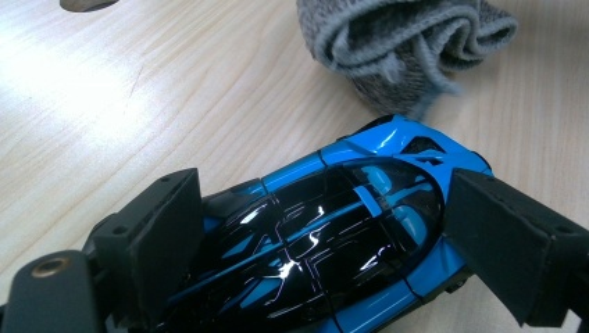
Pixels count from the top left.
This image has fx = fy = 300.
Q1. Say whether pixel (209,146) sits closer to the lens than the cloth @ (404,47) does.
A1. No

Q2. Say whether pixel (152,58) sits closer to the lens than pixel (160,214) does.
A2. No

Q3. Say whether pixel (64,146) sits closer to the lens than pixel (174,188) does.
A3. No

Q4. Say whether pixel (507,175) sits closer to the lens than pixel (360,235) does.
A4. No

